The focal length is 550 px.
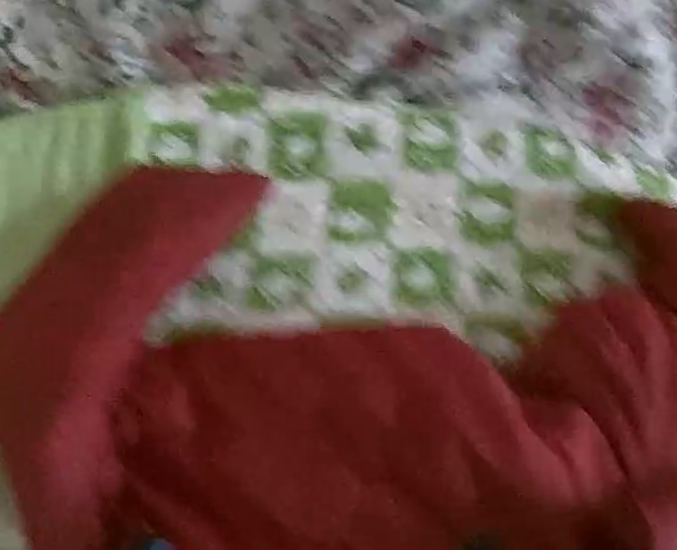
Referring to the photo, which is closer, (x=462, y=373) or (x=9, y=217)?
(x=462, y=373)

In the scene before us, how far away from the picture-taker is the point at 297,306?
1.000 ft

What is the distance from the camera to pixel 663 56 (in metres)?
0.31

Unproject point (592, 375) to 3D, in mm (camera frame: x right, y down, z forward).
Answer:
(116, 41, 230)

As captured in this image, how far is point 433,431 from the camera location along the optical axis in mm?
198

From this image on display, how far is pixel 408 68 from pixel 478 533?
283mm

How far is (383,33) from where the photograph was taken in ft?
1.07

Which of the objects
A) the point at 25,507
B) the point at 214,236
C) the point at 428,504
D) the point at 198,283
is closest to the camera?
the point at 25,507

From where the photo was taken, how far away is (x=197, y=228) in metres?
0.24

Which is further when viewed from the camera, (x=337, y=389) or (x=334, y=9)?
(x=334, y=9)

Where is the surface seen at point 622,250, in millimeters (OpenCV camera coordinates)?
(192, -25, 342)

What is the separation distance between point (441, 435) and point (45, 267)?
18.7cm

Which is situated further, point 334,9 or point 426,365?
point 334,9

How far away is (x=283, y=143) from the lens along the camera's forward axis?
0.35 m

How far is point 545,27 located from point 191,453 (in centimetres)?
31.8

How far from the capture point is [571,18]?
0.30m

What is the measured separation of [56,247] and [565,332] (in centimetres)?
25.2

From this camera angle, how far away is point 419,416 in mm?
202

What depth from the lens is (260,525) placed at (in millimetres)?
182

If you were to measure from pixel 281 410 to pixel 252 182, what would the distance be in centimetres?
12.4

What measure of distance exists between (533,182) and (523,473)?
22.0 centimetres

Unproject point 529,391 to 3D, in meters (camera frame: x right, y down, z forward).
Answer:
(0.090, 0.051, 0.242)

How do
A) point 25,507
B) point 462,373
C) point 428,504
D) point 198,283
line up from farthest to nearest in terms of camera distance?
point 198,283
point 462,373
point 428,504
point 25,507
